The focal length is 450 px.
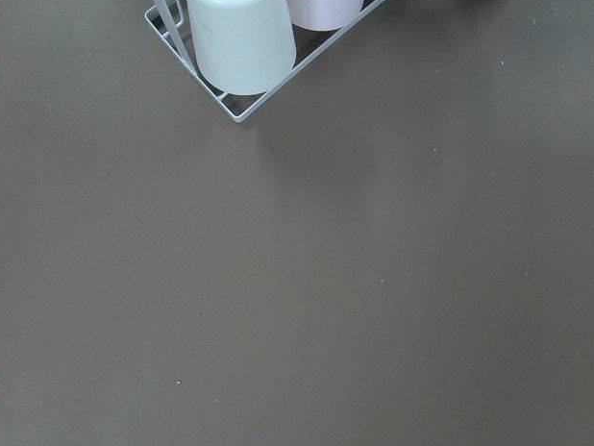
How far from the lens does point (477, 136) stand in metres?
0.432

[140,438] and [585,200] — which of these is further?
[585,200]

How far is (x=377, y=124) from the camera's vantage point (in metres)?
0.430

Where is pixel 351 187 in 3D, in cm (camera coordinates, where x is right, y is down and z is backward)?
(5.1, -3.3, -42.3)

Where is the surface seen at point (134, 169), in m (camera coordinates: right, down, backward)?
(-0.152, -0.050, -0.418)

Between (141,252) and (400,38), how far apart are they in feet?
1.053

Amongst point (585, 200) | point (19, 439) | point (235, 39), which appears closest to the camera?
point (235, 39)

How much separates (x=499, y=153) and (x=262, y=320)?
0.276m

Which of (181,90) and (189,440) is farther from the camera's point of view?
(181,90)

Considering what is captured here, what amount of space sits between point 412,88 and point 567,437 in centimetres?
35.7

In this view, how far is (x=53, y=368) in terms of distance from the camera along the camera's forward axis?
0.400 m

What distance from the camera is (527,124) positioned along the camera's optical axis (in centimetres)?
43.4

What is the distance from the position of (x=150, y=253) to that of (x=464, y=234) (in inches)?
11.57

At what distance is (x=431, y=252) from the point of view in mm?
419

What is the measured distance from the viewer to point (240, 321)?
1.340ft

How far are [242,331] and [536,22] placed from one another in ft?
1.367

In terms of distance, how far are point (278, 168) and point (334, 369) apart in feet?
0.632

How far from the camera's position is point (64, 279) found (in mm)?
407

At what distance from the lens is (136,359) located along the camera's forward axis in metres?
0.403

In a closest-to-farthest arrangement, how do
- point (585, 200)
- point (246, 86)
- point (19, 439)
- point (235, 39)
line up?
point (235, 39), point (246, 86), point (19, 439), point (585, 200)

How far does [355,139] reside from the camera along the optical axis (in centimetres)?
42.8

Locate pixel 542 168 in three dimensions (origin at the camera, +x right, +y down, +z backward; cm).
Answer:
(23.7, -5.2, -43.1)

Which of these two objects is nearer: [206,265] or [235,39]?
[235,39]
